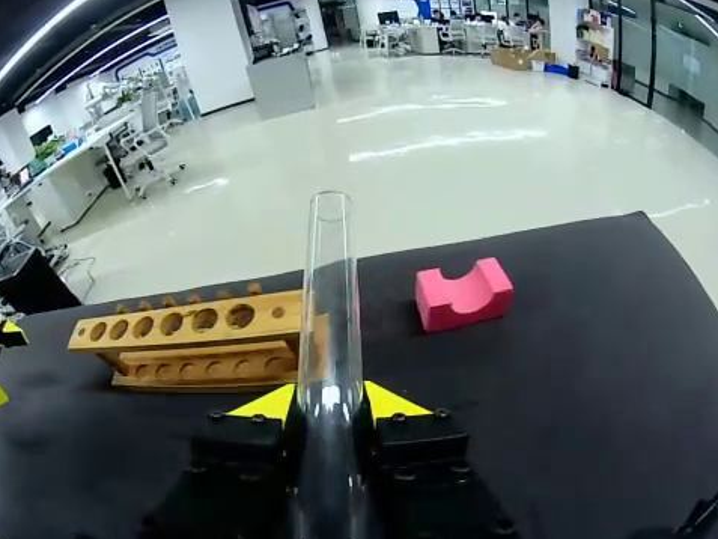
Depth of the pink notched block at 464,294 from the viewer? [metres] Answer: Relative to the camera, the pink notched block at 464,294 sits at a depth of 0.272 metres.
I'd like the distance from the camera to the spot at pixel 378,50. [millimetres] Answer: The distance from the camera to the spot at pixel 378,50 is 5228 millimetres.
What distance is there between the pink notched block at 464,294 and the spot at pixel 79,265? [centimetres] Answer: A string stretched from the pink notched block at 464,294 to the spot at pixel 79,265 would measure 279.0 centimetres.
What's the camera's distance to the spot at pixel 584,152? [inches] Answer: From the lens, the spot at pixel 584,152 is about 85.4 inches away.
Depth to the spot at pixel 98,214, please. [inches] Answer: From where the picture was taken, the spot at pixel 98,214 is about 95.6 inches away.
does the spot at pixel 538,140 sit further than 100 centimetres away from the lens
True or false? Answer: true
